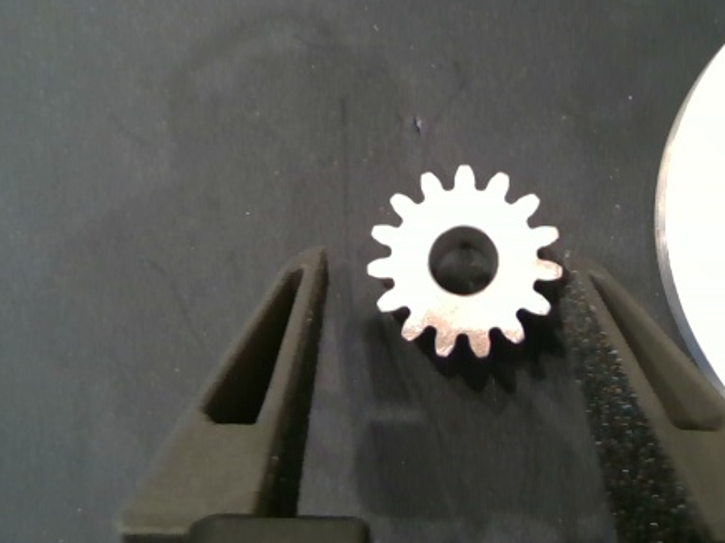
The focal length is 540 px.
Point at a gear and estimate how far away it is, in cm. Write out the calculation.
Location: (465, 213)
Endpoints: (405, 320), (530, 195)
Span in pixels = sqrt((530 - 405)^2 + (320 - 195)^2) = 177 px
Actual span ≈ 3.8 cm
Distance = focal length * actual span / span in pixels = 540 * 3.8 / 177 = 11.6 cm
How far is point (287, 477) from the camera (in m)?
0.078
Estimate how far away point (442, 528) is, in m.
0.137
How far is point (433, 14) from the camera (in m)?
0.147
